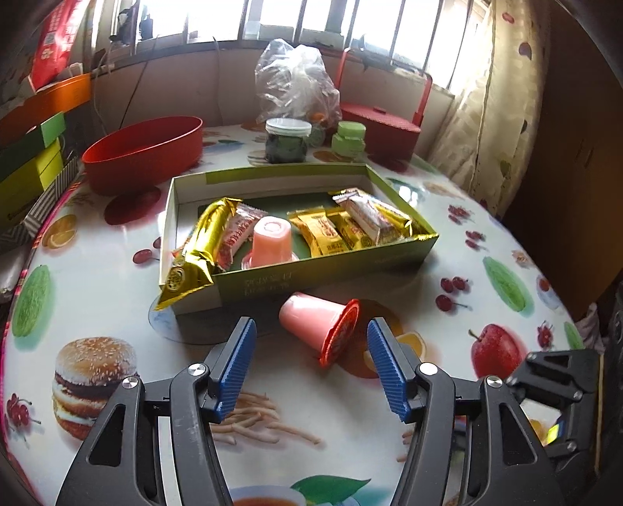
How far back is the red basket at pixel (386, 129) relative to the green snack box at pixel (322, 269), as seen by the camera? Use mm. Answer in JSON. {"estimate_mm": 234}
How far back is the dark jar at pixel (285, 141) relative to the pink jelly cup at pixel (305, 321), as seen by the camera? Use mm. Answer in JSON. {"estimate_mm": 184}
How far back is the small green jar at pixel (349, 136) relative to the red bowl at pixel (143, 152), as seen by the camera? Use mm. Answer in JSON. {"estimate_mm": 144}
How far back is the plastic bag at pixel (296, 86) relative to the surface at (409, 393), as seen by the camera? Use mm. Answer in JSON. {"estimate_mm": 276}
How far back is the surface at (189, 150) relative to the surface at (196, 356), as seen by the camera? Use mm. Answer in JSON. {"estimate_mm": 149}
How far back is the surface at (289, 89) relative to the surface at (357, 258), as seen by the camera? Use mm. Answer in JSON. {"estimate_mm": 172}
Can you tell how far the surface at (358, 382) is from the camera? Use mm. Answer in JSON. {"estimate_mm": 146}
Guess how far the surface at (161, 328) is from the lens. Use mm. Answer in JSON. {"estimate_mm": 145}
